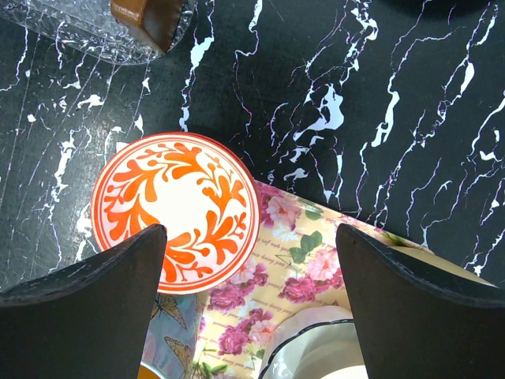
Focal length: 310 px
| the flowery tray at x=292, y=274 lateral offset from the jaws | Right: 0.038 m |
| the orange-patterned bowl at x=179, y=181 left or right of hand | Left |
| fingertip approach offset of the flowery tray | 0.052 m |
| the orange-patterned bowl approach depth from fingertips | 0.087 m |
